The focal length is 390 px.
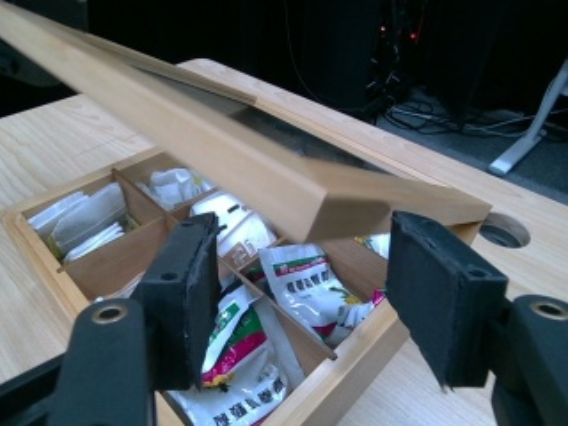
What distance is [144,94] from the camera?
11.7 centimetres

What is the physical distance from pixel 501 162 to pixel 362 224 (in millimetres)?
1760

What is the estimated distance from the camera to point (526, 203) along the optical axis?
0.401 m

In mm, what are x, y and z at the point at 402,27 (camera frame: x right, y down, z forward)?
(541, -854, 1786)

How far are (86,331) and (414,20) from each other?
6.900 ft

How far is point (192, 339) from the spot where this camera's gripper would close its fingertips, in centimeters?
5.0

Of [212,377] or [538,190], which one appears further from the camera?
[538,190]

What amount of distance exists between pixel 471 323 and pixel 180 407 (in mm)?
145

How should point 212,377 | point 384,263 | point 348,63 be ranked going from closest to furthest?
point 212,377
point 384,263
point 348,63

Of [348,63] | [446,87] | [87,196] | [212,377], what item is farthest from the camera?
[446,87]

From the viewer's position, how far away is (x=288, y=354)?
7.83 inches

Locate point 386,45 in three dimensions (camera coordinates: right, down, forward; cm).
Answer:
(46.4, -76.6, 177.0)

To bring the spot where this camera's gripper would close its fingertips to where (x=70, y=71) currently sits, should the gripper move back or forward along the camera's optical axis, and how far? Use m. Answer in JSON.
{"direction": "forward", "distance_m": 0.028}

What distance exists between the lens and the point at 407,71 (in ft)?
6.501

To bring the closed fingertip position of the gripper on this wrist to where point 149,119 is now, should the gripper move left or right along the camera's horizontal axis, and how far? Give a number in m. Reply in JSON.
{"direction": "left", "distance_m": 0.045}

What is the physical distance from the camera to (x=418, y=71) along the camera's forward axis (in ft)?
6.644

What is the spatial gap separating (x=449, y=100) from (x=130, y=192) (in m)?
1.753

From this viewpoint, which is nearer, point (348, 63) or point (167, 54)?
point (167, 54)

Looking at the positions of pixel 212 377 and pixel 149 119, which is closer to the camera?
pixel 149 119

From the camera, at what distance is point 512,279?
32.1cm

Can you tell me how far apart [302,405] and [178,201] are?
0.179 meters

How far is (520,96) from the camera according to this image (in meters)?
1.931

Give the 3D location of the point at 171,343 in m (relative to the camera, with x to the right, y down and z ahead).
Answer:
(-0.021, 0.024, 0.070)

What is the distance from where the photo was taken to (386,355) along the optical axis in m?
0.238

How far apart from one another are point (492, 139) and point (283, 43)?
41.45 inches

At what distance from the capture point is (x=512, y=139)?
1814 millimetres

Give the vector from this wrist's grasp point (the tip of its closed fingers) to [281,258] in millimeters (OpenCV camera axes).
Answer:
(-7, 20, 115)
